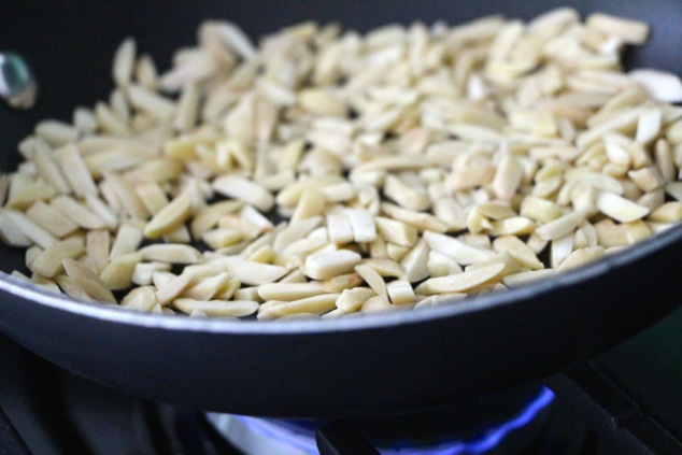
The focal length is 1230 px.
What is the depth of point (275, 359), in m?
0.24
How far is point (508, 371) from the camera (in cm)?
25.5
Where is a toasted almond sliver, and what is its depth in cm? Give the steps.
Position in the image: (460, 280)
Edge pixels: (415, 290), (503, 268)
Size in the image = sqrt((503 - 415)^2 + (290 - 268)^2) = 91 px
Actual size: about 2.1 cm
Distance = focal length * actual size / size in the image = 1230 * 2.1 / 91 = 28.4 cm
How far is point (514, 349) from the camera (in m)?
0.25
